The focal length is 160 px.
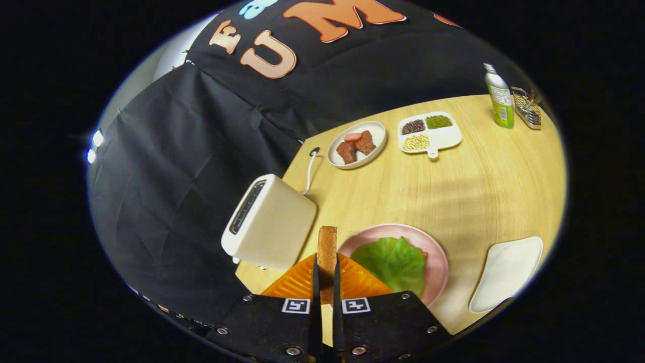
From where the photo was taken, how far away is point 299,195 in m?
0.368

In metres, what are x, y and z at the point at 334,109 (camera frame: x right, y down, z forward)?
(0.039, -0.462, 0.756)

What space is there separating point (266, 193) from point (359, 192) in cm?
20.3

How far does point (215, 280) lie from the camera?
65.2 cm

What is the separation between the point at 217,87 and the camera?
729 millimetres

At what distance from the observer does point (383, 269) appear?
21.1 cm

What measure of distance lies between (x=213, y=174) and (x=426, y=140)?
998mm

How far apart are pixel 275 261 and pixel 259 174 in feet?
2.686

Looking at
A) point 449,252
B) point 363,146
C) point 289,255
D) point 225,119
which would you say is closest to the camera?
point 449,252

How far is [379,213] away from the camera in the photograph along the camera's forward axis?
0.303 meters

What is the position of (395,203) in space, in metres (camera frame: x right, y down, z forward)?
(0.129, 0.033, 0.295)

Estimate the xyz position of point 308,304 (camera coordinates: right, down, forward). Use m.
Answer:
(-0.009, 0.066, 0.062)

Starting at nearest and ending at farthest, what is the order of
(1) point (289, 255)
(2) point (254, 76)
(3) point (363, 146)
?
(1) point (289, 255)
(3) point (363, 146)
(2) point (254, 76)

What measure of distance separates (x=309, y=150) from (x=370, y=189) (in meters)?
0.433

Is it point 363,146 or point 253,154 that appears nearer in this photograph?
point 363,146

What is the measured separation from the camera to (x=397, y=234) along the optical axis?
23.1 cm

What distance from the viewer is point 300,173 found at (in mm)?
621

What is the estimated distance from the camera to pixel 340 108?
2.403 ft

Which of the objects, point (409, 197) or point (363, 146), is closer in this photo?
point (409, 197)

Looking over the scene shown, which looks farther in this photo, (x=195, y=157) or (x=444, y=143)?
(x=195, y=157)

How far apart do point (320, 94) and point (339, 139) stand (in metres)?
0.372

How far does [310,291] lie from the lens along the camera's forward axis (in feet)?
0.269

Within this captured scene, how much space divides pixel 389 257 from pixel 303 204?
0.228 m
